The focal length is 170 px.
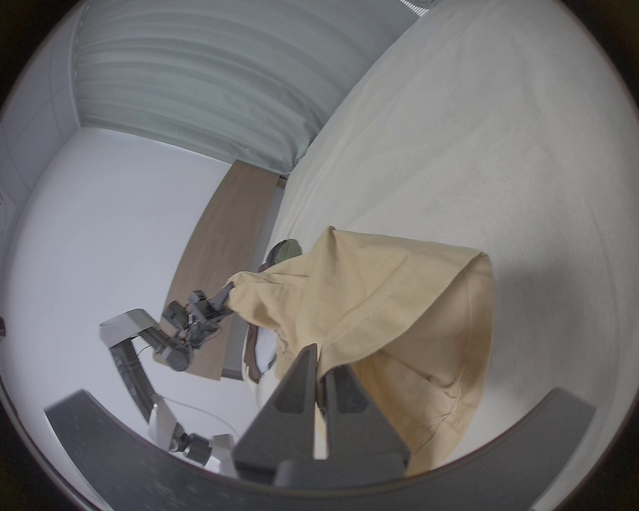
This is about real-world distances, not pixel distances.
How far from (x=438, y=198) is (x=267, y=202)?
1.235 meters

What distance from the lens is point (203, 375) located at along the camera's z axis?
0.685 m

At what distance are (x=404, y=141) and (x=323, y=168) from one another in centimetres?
38.1

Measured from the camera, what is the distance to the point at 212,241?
0.952 metres

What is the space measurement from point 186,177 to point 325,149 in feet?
3.623

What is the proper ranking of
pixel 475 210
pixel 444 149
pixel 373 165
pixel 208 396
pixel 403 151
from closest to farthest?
pixel 475 210 → pixel 444 149 → pixel 403 151 → pixel 373 165 → pixel 208 396

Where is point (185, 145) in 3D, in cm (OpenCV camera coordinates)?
(-109.3, -90.0, 103.8)

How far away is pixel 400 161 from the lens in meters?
0.226

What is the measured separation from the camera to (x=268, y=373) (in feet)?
1.417

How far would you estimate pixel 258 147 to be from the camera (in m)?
1.137

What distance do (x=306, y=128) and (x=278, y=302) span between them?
1.146 m

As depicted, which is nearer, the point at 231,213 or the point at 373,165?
the point at 373,165

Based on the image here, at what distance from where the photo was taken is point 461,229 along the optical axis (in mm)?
127

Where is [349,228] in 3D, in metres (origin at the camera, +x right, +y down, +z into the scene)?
(0.054, -0.049, 0.301)

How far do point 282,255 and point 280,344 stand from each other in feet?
0.858

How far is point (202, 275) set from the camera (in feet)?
2.839

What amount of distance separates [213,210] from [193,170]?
466mm

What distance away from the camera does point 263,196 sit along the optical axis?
4.022ft

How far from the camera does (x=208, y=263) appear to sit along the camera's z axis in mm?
901

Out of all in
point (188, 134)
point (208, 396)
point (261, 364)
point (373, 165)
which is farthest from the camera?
point (188, 134)

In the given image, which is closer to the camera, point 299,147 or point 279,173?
point 299,147

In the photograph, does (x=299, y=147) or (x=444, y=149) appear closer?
(x=444, y=149)

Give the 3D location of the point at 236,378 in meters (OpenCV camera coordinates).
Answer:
(-0.454, 0.667, 0.763)
